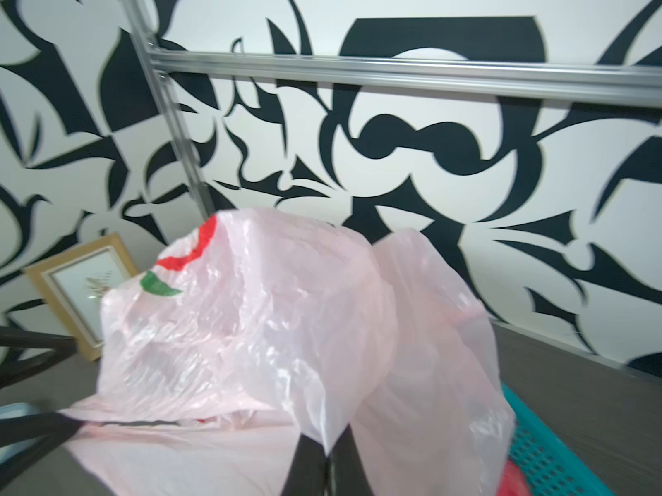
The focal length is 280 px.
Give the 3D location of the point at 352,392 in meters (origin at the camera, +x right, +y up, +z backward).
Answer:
(0.007, -0.044, -0.091)

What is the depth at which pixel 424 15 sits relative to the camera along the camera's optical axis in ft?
1.220

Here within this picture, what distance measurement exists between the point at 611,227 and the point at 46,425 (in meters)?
0.630

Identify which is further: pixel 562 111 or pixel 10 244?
pixel 10 244

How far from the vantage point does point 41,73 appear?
493 millimetres

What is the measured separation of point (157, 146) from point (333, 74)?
494 mm

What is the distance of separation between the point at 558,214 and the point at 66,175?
2.941ft

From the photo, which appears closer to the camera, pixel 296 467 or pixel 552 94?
pixel 296 467

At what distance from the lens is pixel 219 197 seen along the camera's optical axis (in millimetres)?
831

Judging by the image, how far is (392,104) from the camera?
0.461 m

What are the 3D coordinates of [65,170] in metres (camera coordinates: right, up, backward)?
(-0.530, 0.143, -0.554)

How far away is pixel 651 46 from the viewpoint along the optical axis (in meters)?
0.295

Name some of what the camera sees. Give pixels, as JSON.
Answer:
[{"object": "pink bag", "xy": [248, 335]}]

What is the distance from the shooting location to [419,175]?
1.668 ft

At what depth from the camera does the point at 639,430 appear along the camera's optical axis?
411mm

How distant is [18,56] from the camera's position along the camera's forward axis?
465 mm

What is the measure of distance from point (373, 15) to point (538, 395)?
1.987ft

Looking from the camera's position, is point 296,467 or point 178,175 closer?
point 296,467
